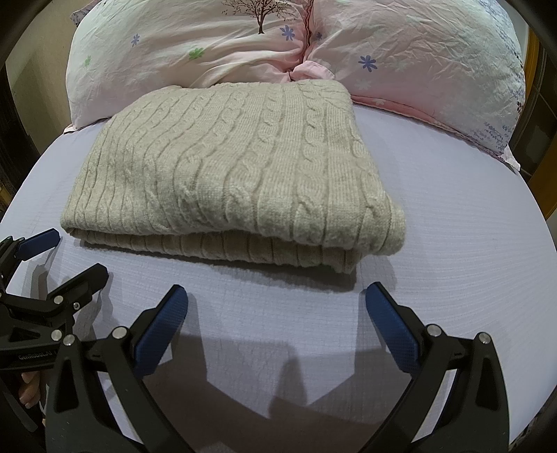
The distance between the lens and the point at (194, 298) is 0.120 m.
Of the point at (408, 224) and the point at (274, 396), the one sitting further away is the point at (408, 224).
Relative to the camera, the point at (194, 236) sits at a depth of 0.123 m.
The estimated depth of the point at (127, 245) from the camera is 0.127 m.
